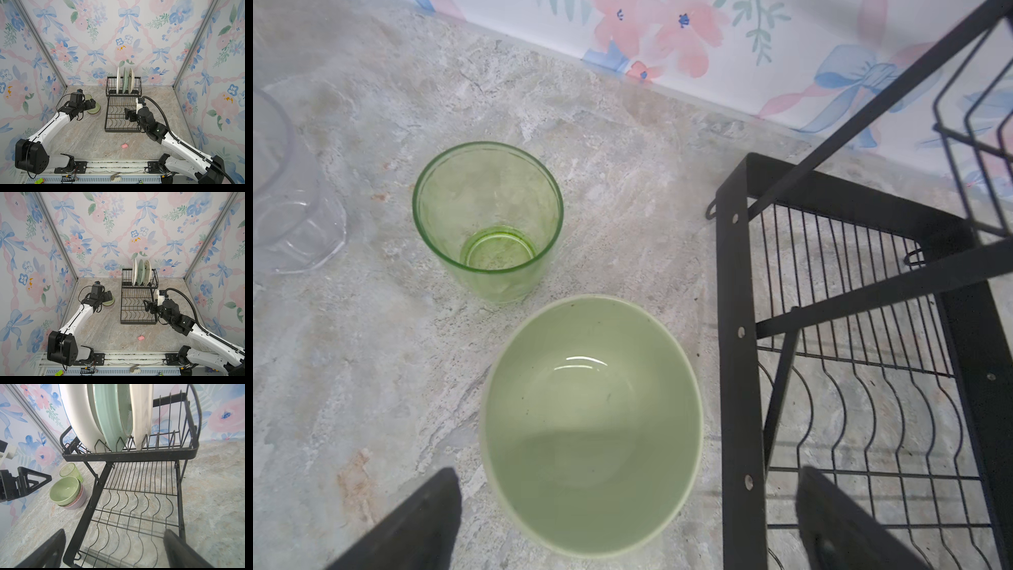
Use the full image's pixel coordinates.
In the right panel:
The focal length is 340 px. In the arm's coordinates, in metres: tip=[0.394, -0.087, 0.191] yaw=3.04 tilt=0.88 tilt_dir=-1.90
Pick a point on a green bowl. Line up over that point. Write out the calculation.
Green bowl: at (594, 425)
Where the gripper would land: (561, 456)
Offset right in the picture ≈ 0.018 m
Offset up in the picture ≈ 0.019 m
Picture right, in the arm's axes = (cos(yaw), sin(yaw)) = (cos(3.04), sin(3.04)) = (-0.995, 0.101)
Picture up, in the arm's axes = (-sin(yaw), cos(yaw)) = (-0.101, -0.995)
Move = offset right · picture right + offset up · picture up = 0.018 · (-0.995, 0.101) + 0.019 · (-0.101, -0.995) = (-0.020, -0.017) m
Target = tip + move = (0.394, -0.087) + (-0.020, -0.017) = (0.374, -0.104) m
Length of the move = √((-0.020)² + (-0.017)²) = 0.026 m
Lined up to begin with (within 0.02 m)? 0.026 ≥ 0.02, so no
